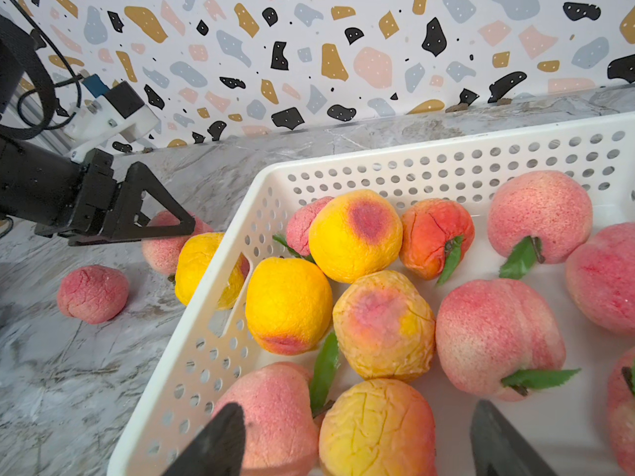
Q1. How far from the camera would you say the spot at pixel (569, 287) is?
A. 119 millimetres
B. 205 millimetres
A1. B

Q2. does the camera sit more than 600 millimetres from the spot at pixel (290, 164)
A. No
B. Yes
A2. A

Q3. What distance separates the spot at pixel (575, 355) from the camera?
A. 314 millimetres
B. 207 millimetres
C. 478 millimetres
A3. B

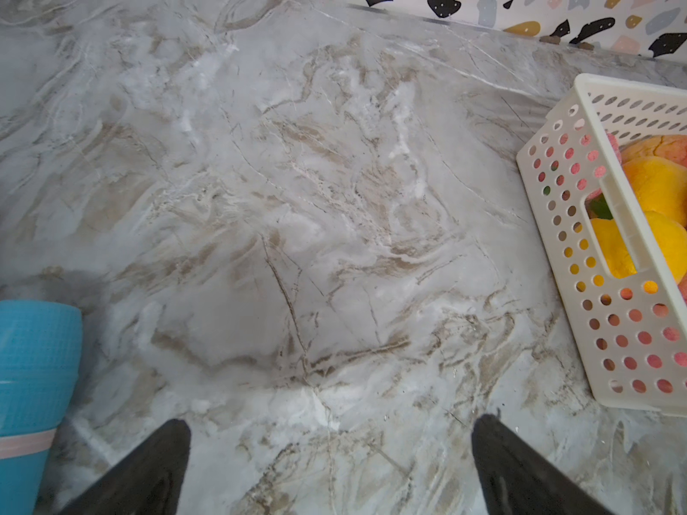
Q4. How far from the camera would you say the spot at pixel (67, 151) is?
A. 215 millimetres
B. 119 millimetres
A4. A

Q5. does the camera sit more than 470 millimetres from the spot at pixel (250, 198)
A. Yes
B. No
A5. B

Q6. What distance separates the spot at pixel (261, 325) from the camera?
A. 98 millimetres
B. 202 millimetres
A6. B

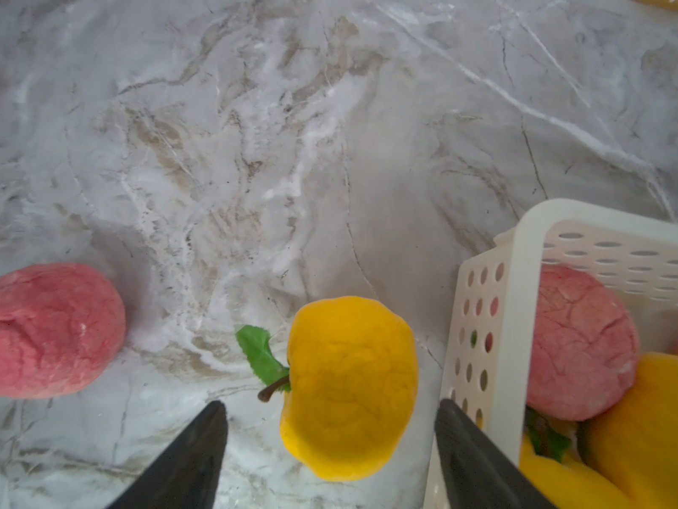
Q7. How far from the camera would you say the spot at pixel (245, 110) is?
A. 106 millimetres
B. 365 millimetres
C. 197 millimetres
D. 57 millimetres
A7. C

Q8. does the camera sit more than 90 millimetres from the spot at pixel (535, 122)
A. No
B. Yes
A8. B

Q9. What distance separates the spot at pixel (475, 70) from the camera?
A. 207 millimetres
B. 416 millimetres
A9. A

